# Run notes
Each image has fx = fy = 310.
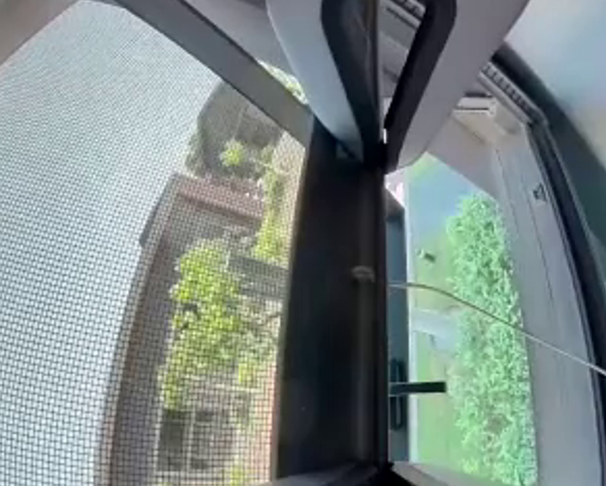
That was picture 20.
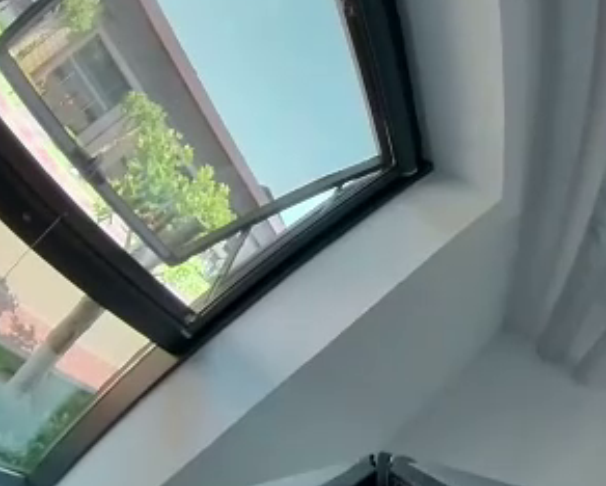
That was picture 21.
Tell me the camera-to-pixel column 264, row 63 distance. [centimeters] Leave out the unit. 69.5
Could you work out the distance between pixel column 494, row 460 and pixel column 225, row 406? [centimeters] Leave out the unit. 121.1
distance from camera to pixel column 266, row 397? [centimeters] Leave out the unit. 61.6
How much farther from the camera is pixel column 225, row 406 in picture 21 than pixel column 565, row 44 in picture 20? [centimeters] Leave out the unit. 29.4
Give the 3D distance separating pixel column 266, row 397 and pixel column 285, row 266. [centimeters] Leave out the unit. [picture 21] 34.7
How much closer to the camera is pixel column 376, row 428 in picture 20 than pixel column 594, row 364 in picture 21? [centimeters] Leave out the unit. 68.4
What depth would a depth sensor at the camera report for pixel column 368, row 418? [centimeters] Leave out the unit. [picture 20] 9.4
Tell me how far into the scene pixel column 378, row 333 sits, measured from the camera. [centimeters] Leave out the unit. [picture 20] 10.7
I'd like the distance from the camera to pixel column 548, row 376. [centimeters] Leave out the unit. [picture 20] 30.3
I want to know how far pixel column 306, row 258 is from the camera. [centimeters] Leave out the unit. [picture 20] 11.8
